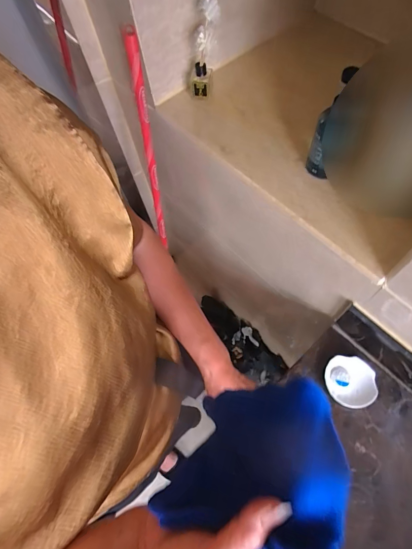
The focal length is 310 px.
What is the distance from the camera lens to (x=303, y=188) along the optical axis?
1.732 feet

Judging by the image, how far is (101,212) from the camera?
0.828ft

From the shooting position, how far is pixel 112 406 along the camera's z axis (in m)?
0.25

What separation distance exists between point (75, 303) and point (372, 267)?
1.378ft

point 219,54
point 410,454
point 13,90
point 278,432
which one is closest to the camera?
point 13,90

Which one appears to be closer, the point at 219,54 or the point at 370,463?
the point at 370,463

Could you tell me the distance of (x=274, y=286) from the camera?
0.77 m

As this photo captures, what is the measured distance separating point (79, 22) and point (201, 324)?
2.065ft

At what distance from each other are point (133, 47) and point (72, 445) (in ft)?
1.98

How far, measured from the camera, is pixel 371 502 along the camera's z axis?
0.47 meters

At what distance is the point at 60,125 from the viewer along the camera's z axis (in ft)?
0.72

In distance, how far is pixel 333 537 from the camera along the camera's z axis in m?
0.19

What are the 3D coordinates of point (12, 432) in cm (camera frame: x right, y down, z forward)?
(-11.1, 9.2, 18.0)

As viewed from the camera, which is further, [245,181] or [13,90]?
[245,181]

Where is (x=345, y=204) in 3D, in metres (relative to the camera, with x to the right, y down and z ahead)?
(0.233, -0.117, 0.506)

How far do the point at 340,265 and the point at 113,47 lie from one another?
0.61 metres

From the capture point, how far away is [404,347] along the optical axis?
49.3 cm

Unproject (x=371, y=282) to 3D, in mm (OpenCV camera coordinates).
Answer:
(252, 13, 456)

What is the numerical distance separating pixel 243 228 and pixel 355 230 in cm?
28.1

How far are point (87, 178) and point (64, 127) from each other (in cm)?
3.6

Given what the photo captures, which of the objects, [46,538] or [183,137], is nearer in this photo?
[46,538]

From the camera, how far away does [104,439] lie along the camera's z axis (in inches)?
9.77

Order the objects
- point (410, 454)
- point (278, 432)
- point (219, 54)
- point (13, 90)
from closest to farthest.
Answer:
point (13, 90) → point (278, 432) → point (410, 454) → point (219, 54)
